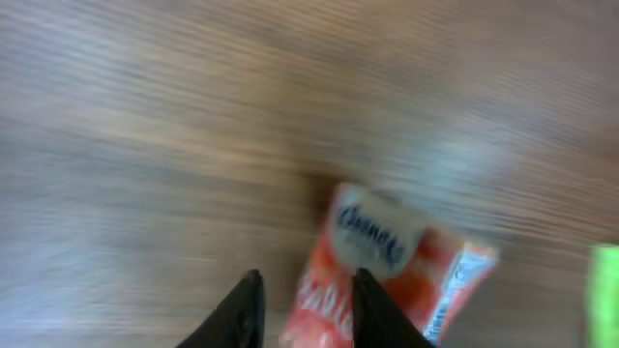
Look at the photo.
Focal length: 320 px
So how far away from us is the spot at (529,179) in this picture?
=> 15.2 cm
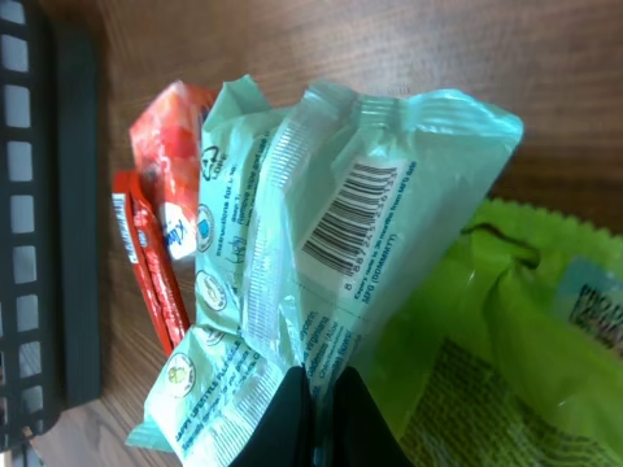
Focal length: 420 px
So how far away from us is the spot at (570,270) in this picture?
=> 8.0 cm
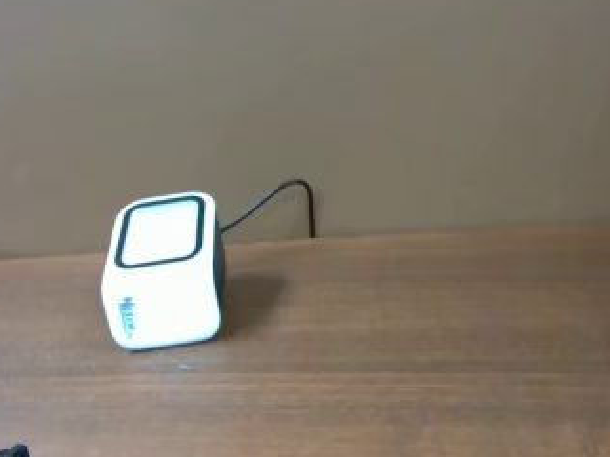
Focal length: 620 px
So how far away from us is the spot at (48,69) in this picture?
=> 62.4 cm
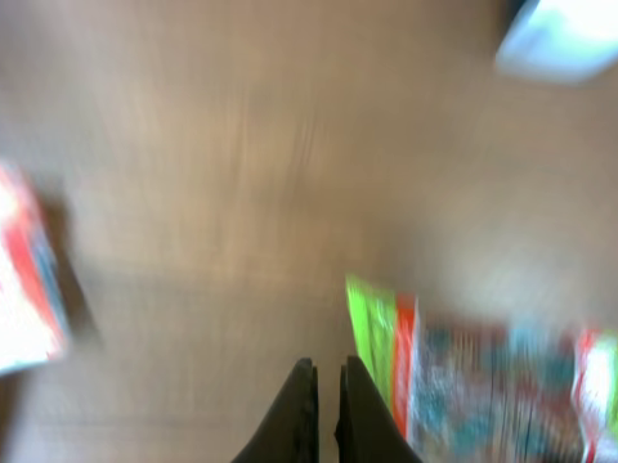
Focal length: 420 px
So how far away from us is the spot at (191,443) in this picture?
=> 22.4 cm
